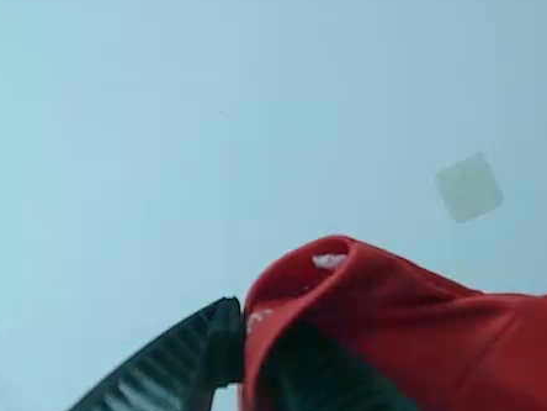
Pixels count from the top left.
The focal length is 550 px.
- what is distance between the spot at pixel (141, 203) and the spot at pixel (303, 142)
Answer in mm. Leave out the unit.
= 205
- Checking: how far is the spot at pixel (37, 193) from my camera right now? Answer in mm. Leave out the unit.
= 676
- For this image, determine the depth of the spot at pixel (141, 203). Answer in mm. Leave out the unit.
= 661
- how far away is the spot at pixel (367, 393) from the spot at pixel (445, 232)
Answer in mm. Leave out the unit.
= 550
